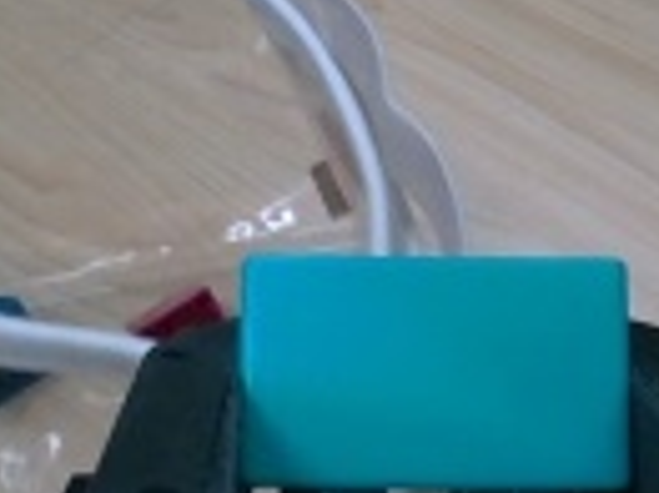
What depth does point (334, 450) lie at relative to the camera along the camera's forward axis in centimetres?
8.9

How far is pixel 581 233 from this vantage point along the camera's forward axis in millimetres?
413

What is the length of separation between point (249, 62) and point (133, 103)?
0.181 ft

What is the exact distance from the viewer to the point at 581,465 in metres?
0.09

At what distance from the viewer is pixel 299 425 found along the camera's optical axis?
0.295 feet

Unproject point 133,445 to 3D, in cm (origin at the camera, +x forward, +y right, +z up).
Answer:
(8.0, -1.5, -1.5)

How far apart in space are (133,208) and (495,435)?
1.254 feet

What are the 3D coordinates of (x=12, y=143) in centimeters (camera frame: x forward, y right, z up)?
(49.5, -14.2, 4.6)

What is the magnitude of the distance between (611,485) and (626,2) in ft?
1.42

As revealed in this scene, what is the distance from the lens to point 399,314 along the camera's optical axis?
91 mm

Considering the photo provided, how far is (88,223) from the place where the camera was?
45.7 centimetres

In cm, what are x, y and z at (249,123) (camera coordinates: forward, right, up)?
(47.9, -3.5, 5.3)

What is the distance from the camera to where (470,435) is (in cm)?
8.9

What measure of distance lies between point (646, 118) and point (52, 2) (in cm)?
29.6

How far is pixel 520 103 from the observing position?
460 millimetres

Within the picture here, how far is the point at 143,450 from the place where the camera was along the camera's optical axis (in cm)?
7.9

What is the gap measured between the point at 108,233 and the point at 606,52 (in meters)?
0.22

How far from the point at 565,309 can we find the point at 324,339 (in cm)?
2.0
